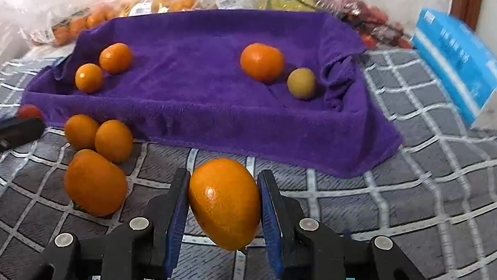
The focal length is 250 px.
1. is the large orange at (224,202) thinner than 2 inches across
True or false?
True.
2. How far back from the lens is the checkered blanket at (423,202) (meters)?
Roughly 0.115 meters from the viewpoint.
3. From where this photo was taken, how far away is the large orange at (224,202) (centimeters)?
Its depth is about 9.6 centimeters.
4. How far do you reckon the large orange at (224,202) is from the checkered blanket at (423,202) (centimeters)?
I get 13.0 centimeters.
